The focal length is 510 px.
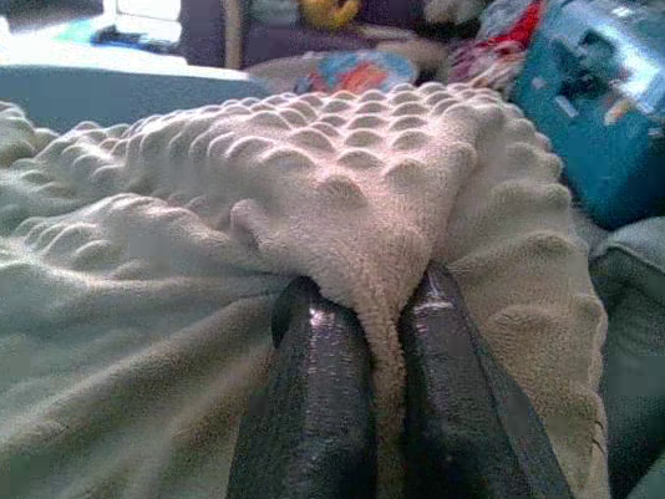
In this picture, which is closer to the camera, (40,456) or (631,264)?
(40,456)

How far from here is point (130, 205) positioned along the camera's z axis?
0.427 ft

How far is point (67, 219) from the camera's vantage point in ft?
0.49

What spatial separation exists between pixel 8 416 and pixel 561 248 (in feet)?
0.39

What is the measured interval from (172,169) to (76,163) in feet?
0.16

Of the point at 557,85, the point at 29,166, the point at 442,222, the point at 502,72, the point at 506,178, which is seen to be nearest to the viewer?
the point at 442,222

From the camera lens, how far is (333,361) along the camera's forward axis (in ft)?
0.21

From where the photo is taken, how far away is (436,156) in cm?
11.7

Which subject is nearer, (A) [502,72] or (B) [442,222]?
(B) [442,222]

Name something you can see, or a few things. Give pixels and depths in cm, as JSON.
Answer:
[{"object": "bumpy cream pillow", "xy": [304, 195], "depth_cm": 9.3}, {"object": "teal case", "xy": [628, 96], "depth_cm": 74.4}]

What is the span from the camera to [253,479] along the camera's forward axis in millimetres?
57

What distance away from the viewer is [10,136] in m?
0.20

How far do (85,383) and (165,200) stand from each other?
6.0 cm

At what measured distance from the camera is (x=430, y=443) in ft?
0.19

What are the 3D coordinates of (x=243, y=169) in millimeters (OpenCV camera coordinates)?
(-20, -18, 116)

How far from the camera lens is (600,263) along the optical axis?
683 mm

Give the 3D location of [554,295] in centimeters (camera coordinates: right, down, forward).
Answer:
(4.7, 1.0, 10.6)
